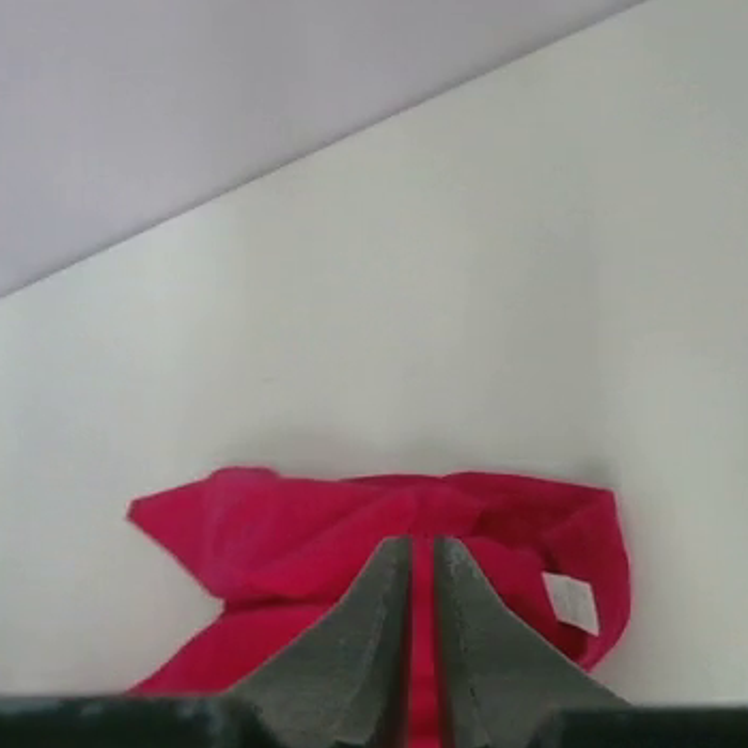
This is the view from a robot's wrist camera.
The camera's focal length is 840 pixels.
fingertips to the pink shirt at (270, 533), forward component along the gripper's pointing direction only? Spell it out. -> Nine inches
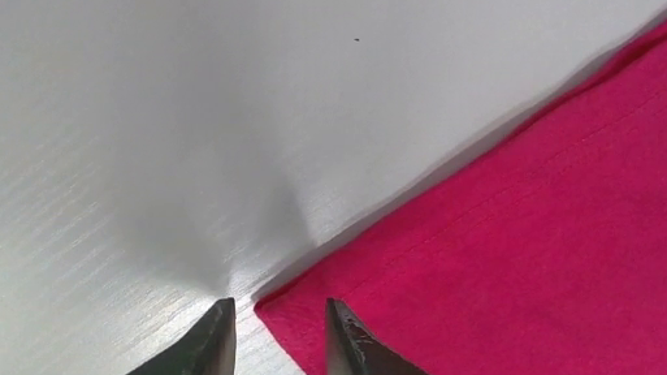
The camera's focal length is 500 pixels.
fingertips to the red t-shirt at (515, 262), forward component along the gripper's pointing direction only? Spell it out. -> One inch
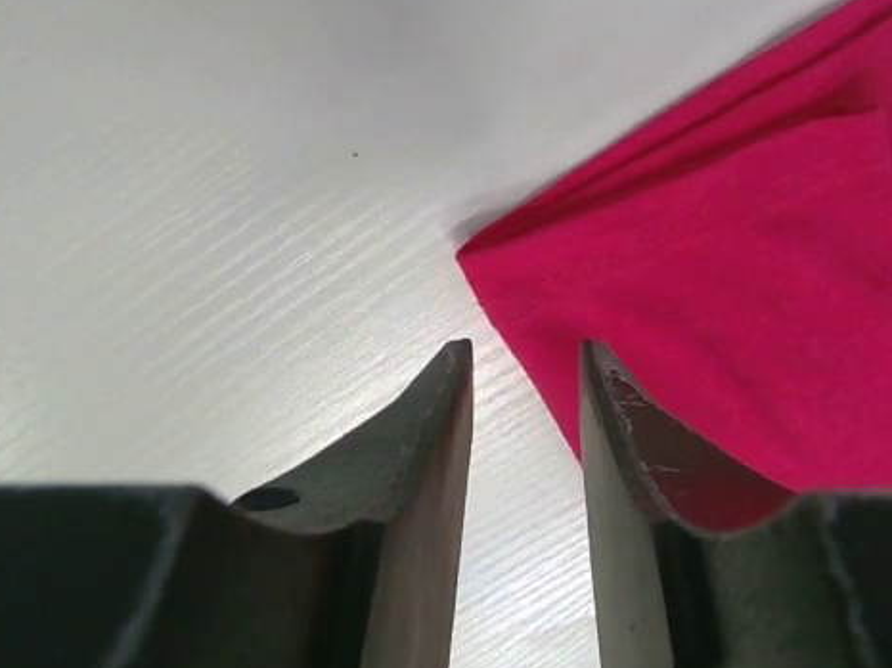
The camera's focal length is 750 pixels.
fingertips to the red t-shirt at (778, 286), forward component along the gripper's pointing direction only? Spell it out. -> Two inches
